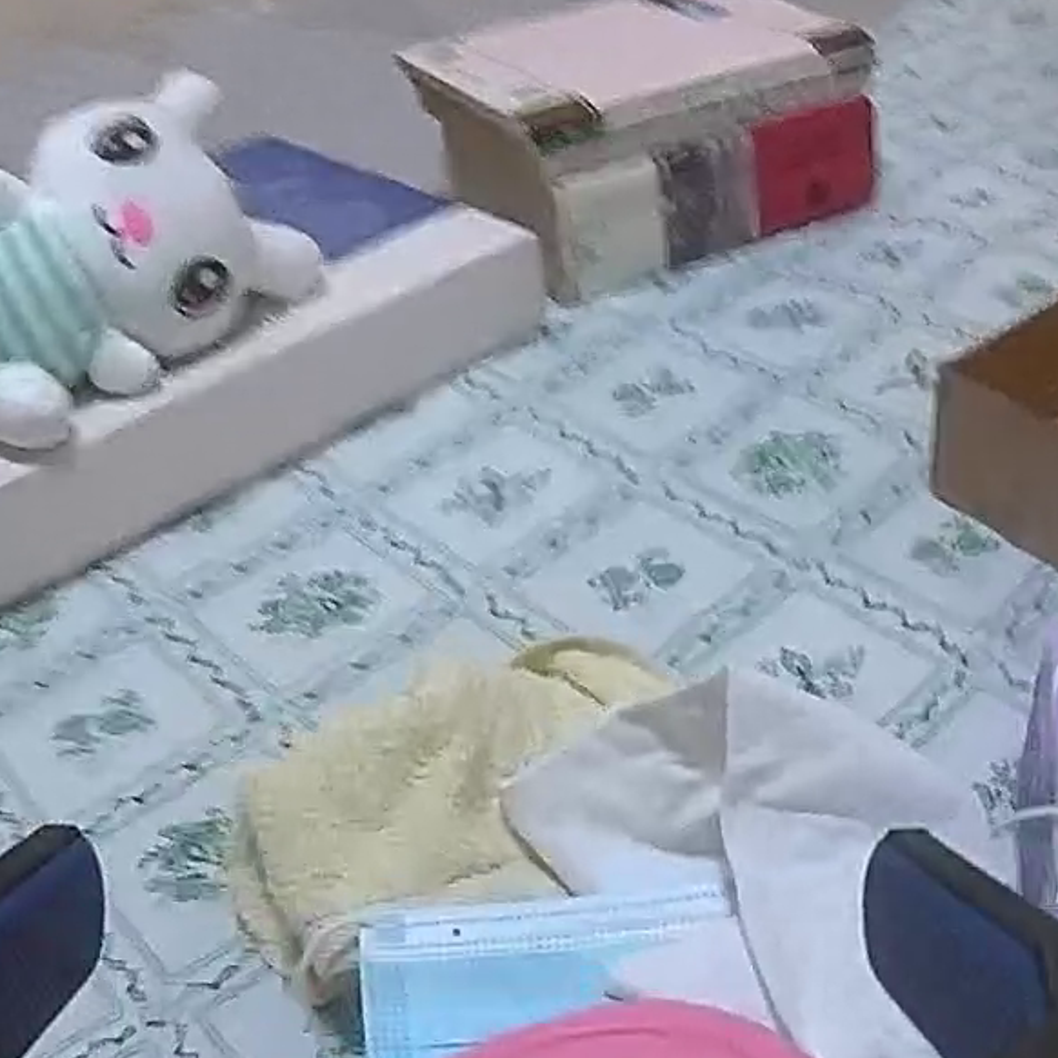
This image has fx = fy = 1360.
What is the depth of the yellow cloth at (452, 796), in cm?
38.0
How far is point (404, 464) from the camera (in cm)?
60.3
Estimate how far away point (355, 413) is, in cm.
62.6
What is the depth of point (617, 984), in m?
0.32
